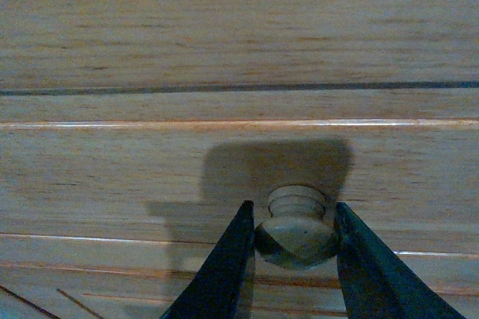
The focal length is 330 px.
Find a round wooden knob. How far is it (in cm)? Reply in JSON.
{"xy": [295, 236], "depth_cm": 8.7}
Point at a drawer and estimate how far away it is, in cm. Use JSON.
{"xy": [125, 166], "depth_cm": 9.7}
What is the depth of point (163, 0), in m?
0.063
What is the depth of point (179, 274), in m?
0.160
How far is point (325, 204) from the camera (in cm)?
9.9
